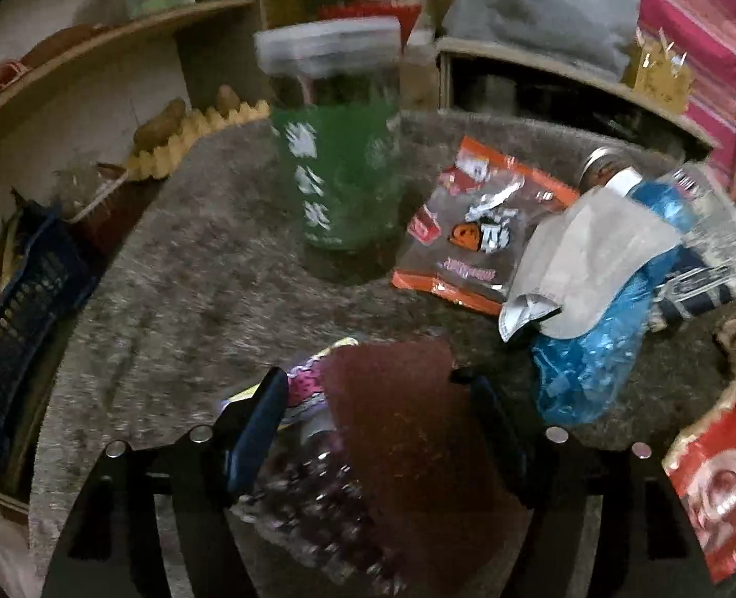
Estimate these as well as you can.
What's the straight distance from the orange packet located at x=481, y=231 over to the purple wrapper located at x=321, y=505 in cm?
14.3 centimetres
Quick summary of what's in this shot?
A two-jaw gripper is over a cluttered table with a dark, purplish bag and a flat brown item between its jaws, plus a green-labelled cup, snack packets and a crumpled blue plastic bag.
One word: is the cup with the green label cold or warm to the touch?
Unknown
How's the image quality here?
Dim, grainy and a bit blurry
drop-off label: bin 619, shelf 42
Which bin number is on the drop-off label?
Bin 619
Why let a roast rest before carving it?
Resting lets the juices settle back through the meat so less runs out when you cut it.
